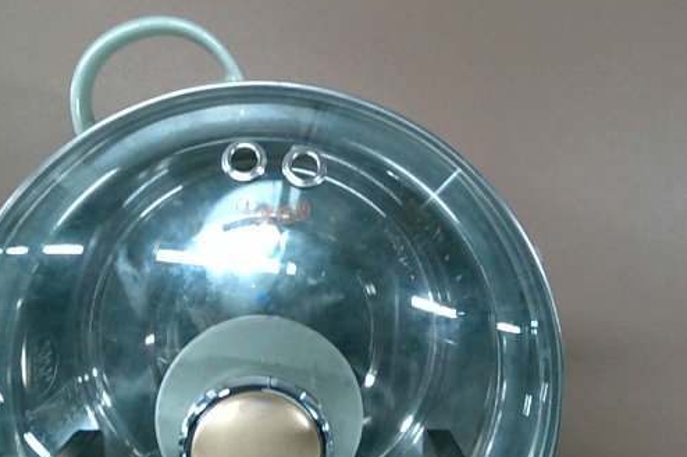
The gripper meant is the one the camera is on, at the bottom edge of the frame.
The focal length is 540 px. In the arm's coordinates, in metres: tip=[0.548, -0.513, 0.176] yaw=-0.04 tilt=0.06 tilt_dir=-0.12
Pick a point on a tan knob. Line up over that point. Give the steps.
Tan knob: pixel (255, 456)
Going straight down, the gripper lands at: (265, 441)
Error right in the picture ≈ -0.003 m
Error up in the picture ≈ 0.002 m
Picture right, in the arm's axes = (cos(yaw), sin(yaw)) = (cos(-0.04), sin(-0.04)) = (0.999, -0.040)
Picture up, in the arm's axes = (-sin(yaw), cos(yaw)) = (0.040, 0.999)
Move = error right · picture right + error up · picture up = -0.003 · (0.999, -0.040) + 0.002 · (0.040, 0.999) = (-0.003, 0.002) m
Goal = tip + move = (0.548, -0.513) + (-0.003, 0.002) = (0.545, -0.511) m
Length of the move = √((-0.003)² + 0.002²) = 0.004 m
Lined up to begin with (within 0.02 m)? 0.004 < 0.02, so yes
